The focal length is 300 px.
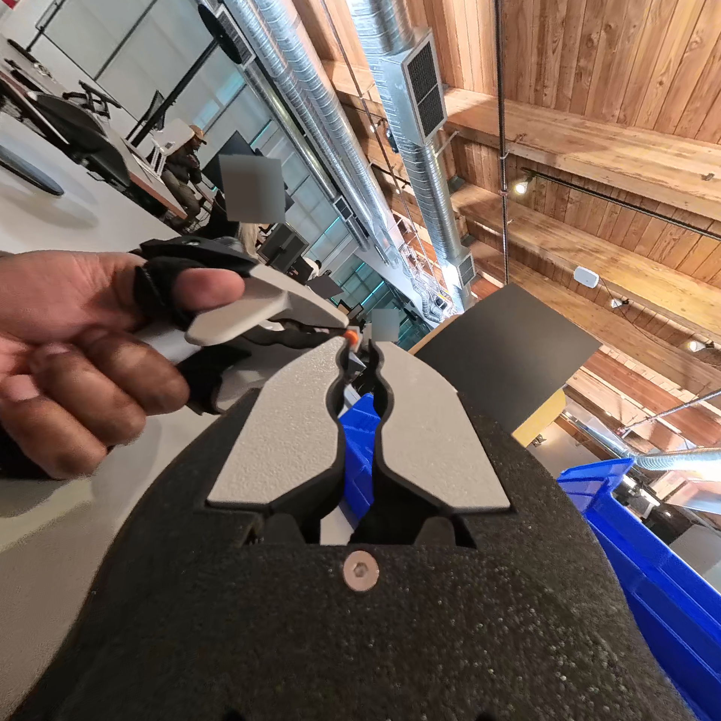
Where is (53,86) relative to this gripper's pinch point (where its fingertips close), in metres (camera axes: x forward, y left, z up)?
(1.471, 1.639, 1.453)

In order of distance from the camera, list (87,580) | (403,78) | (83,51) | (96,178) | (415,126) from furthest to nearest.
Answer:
(83,51), (415,126), (403,78), (96,178), (87,580)

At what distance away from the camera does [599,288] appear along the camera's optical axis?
12.630 feet

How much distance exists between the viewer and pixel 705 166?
1972 mm

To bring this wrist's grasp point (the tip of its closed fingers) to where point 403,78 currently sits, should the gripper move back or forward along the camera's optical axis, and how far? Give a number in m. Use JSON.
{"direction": "forward", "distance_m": 2.198}

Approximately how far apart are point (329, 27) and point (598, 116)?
3.56 m

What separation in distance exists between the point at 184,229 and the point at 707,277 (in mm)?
4503

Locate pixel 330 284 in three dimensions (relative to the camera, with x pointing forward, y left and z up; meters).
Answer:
(3.366, 0.332, 0.842)

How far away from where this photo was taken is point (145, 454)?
7.80 inches

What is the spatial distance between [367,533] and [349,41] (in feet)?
17.62

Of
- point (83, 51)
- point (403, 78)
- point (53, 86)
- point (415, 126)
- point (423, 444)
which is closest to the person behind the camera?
point (423, 444)

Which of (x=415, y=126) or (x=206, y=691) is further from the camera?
(x=415, y=126)

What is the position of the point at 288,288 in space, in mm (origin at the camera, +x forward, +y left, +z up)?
(152, 36, 36)

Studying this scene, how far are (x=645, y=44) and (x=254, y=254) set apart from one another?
281.2 cm

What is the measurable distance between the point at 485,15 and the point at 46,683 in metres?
3.84

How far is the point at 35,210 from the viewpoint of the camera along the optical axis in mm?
330

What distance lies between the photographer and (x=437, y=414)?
88 millimetres

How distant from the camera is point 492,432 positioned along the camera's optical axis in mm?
82

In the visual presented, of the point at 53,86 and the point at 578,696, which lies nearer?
the point at 578,696

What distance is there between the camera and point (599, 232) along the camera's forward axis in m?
3.23

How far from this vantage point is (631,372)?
4.60 m

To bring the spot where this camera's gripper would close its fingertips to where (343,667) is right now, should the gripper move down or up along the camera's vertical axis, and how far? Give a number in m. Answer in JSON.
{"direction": "down", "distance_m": 0.049}

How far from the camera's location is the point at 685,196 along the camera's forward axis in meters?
2.00

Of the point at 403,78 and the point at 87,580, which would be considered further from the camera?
the point at 403,78

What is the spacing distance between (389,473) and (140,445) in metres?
0.20

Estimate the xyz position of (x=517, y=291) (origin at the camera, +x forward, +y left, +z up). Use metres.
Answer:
(0.866, -0.450, 0.198)

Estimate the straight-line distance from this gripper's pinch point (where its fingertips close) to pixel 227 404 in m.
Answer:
0.08
